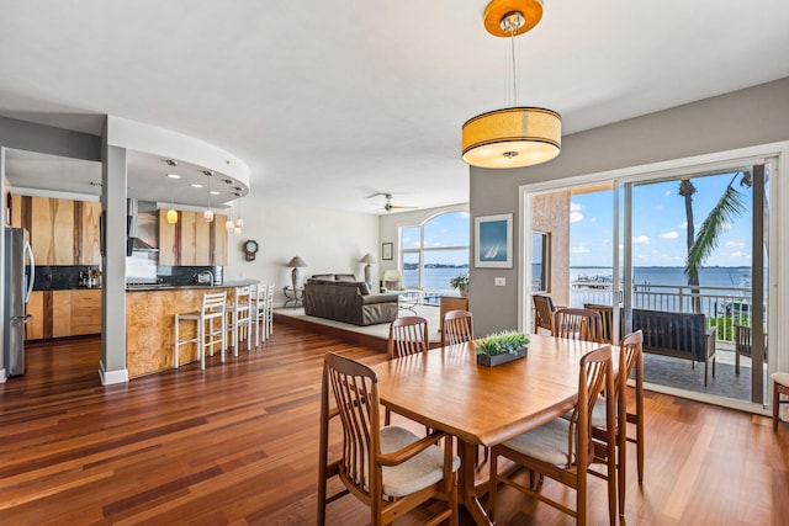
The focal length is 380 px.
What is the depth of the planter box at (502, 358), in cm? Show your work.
Edges: (476, 362), (527, 354)
Real span ~ 28.9 cm
Span in the image = sqrt((527 - 476)**2 + (362 - 354)**2) = 52 px
Distance from the camera = focal length * real span / span in the image = 380 * 28.9 / 52 = 211.2 cm
